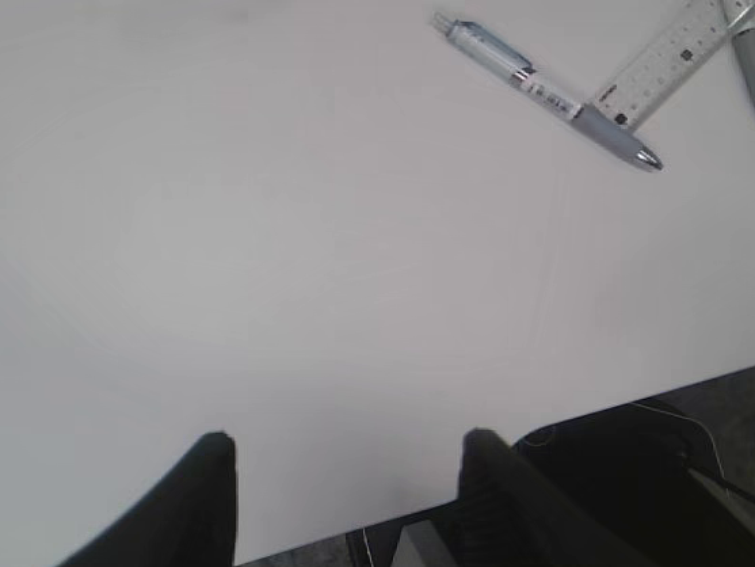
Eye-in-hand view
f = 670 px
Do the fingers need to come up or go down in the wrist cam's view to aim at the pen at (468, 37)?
up
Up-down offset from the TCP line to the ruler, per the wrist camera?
up by 2.3 in
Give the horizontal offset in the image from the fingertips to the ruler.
right by 6.8 in
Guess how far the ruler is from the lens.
14.7 in
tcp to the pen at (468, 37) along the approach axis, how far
11.5 in
